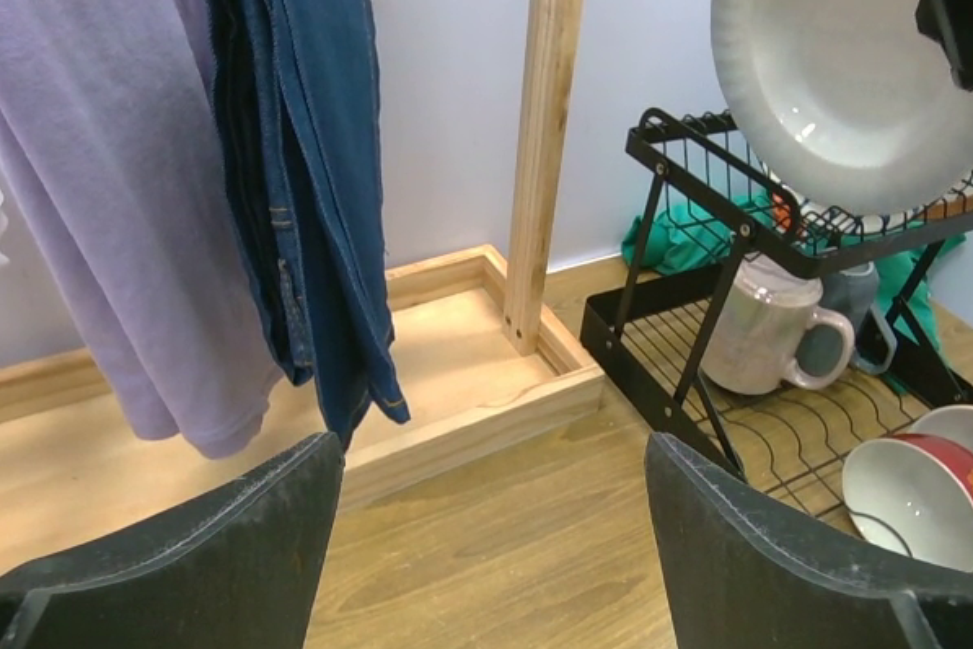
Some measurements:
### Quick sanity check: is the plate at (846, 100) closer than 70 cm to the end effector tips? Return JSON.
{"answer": true}

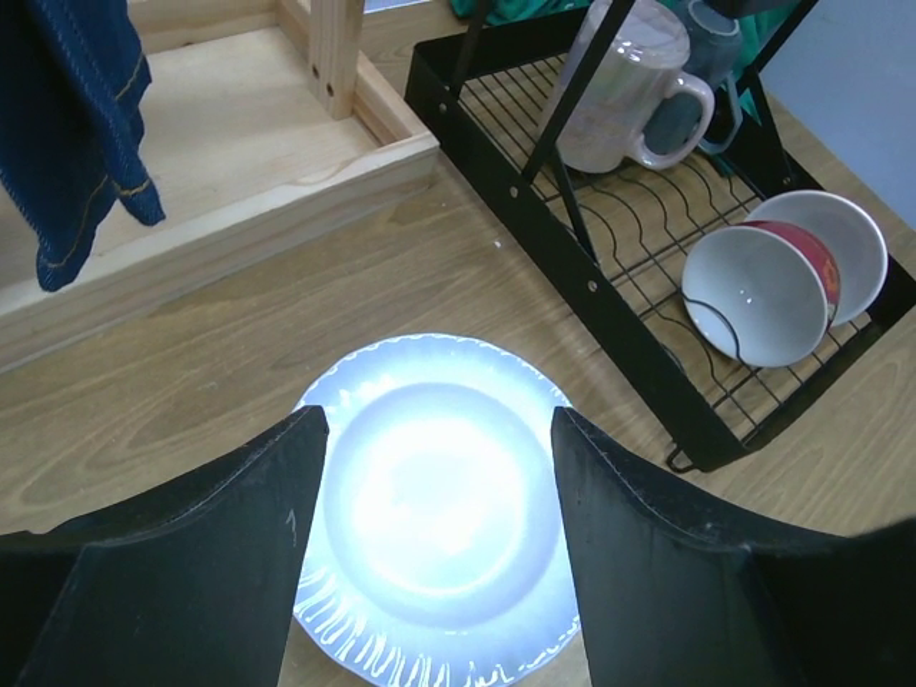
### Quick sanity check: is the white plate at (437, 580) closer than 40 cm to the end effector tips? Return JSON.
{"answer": true}

